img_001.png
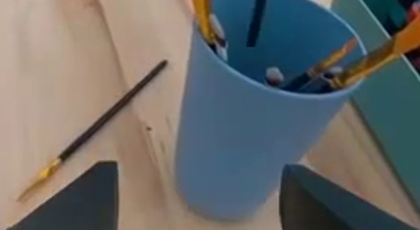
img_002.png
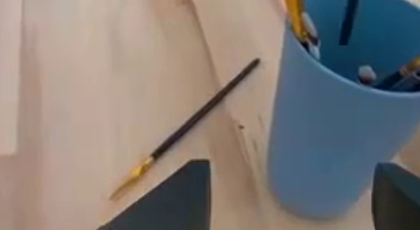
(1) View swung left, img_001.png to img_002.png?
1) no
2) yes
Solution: 2
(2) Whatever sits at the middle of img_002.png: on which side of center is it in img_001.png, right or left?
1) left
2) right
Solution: 1
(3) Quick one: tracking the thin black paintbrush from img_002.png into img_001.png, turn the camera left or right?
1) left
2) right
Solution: 1
